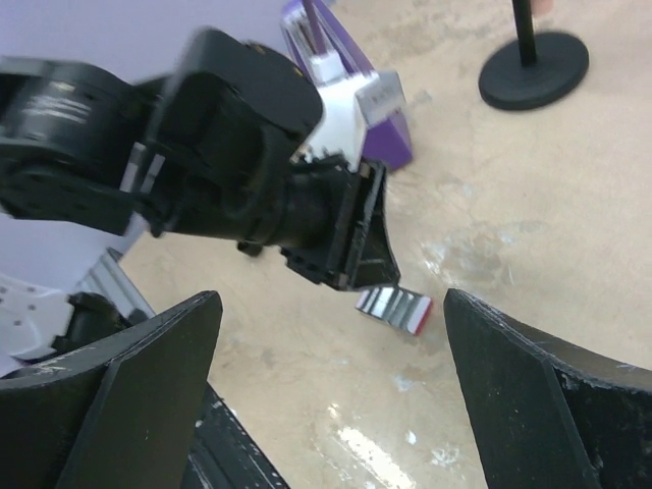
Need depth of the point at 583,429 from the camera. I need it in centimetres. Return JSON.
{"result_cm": 7}

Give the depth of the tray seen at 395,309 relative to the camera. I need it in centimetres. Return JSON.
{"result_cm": 40}

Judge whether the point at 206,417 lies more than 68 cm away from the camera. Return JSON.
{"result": false}

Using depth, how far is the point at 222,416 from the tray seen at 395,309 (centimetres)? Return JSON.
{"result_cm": 23}

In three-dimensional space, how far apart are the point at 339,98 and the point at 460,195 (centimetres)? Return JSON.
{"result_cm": 22}

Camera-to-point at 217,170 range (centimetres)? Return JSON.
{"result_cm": 21}

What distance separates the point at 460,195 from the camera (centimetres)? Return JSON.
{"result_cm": 43}

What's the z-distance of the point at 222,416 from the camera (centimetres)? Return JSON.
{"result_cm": 44}

